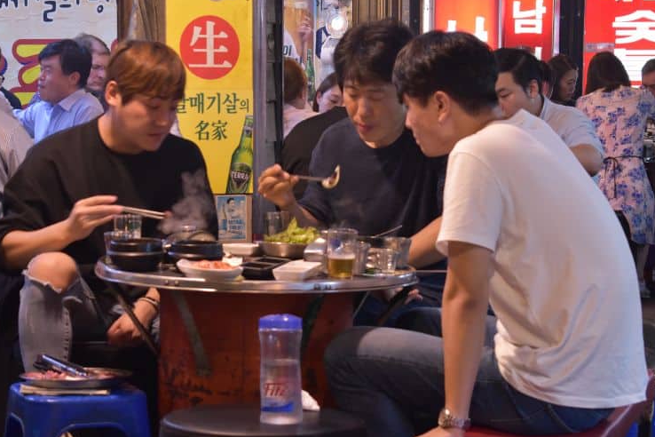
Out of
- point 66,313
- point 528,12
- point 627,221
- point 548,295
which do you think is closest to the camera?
point 548,295

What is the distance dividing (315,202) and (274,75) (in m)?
2.20

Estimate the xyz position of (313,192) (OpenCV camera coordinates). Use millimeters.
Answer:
(-57, -108, 7890)

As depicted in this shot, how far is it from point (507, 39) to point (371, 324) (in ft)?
39.6

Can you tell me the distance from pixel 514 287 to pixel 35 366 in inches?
85.0

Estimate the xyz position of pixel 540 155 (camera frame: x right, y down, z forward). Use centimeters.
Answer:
(59, -17, 530)

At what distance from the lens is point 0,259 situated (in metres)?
7.12

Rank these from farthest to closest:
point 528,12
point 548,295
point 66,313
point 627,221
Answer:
1. point 528,12
2. point 627,221
3. point 66,313
4. point 548,295

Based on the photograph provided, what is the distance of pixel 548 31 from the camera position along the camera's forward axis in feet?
63.3

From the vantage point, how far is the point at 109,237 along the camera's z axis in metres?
6.43

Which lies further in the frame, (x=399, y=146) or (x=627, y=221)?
(x=627, y=221)

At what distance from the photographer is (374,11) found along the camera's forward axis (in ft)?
70.5

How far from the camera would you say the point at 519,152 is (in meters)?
5.24

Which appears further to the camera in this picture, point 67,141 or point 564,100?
point 564,100

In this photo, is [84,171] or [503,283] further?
[84,171]

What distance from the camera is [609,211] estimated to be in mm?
5510

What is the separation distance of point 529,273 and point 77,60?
28.0ft

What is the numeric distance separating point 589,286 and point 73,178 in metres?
2.72

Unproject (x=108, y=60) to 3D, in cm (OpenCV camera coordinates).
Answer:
(-84, -61, 733)

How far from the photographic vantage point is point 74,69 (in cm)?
1332

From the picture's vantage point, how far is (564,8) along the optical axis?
93.5 ft

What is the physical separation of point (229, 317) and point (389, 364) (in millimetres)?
607

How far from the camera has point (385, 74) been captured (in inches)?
287
